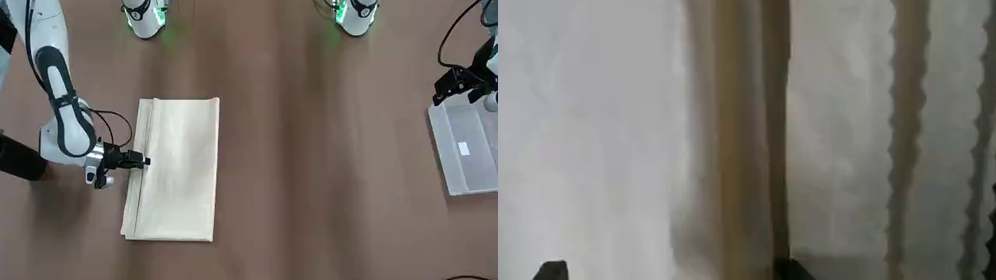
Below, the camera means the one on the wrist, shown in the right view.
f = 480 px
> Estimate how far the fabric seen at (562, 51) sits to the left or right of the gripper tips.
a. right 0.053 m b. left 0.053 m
b
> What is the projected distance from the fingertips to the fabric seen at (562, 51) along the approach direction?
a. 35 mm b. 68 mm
b
